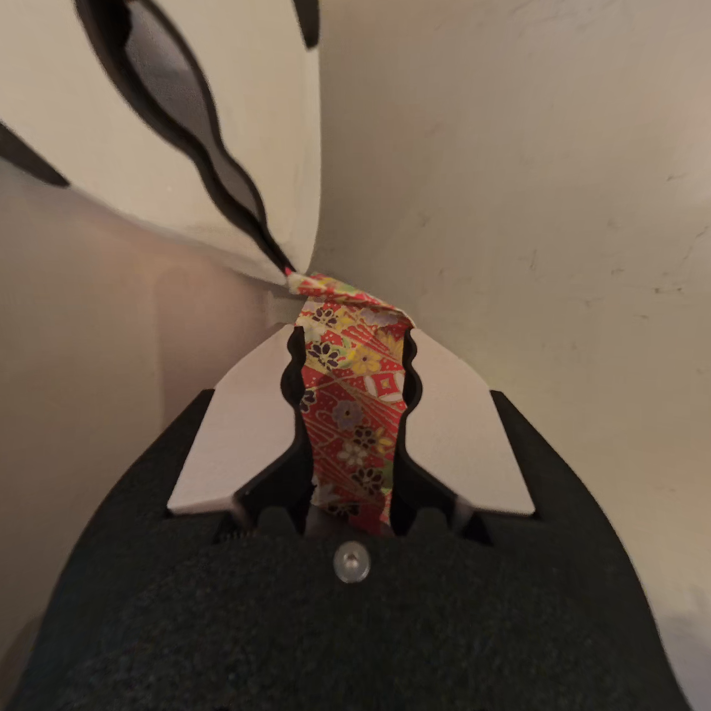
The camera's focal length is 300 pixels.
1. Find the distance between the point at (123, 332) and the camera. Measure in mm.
I'd estimate 144 millimeters.
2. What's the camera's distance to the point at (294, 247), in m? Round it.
Around 0.09 meters.
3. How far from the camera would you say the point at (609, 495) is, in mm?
Its depth is about 146 millimeters.
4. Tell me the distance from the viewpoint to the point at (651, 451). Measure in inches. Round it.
Maybe 6 inches.
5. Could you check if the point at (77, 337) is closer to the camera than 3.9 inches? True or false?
False.
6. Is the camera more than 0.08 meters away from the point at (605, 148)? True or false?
True.
